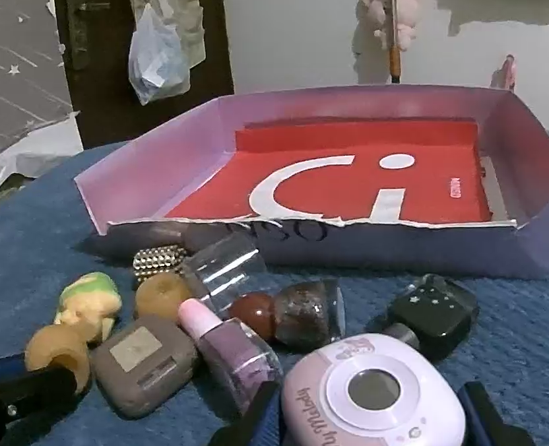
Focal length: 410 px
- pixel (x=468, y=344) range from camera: 16.2 centimetres
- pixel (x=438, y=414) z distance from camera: 8.5 centimetres
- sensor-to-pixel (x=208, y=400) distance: 16.7 centimetres
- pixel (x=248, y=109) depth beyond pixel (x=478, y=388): 35.2 centimetres
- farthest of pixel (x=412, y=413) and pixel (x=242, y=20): pixel (x=242, y=20)
